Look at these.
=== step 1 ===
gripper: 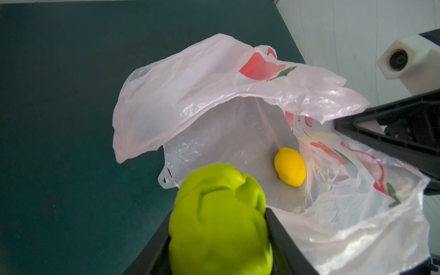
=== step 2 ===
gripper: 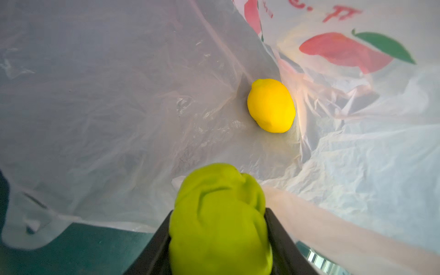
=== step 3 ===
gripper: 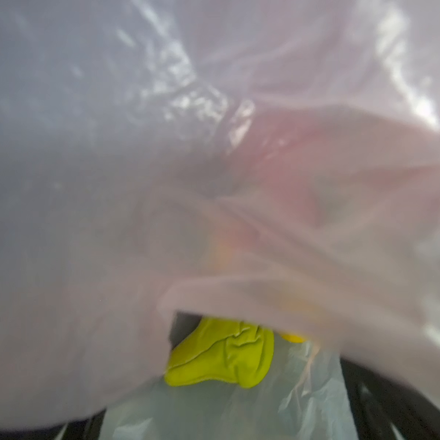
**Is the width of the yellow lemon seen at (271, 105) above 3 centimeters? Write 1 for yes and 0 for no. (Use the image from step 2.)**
1

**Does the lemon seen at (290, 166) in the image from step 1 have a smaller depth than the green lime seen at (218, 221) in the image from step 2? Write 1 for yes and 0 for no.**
0

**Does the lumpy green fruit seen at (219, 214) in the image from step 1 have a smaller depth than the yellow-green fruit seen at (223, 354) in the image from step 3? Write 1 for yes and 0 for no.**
1

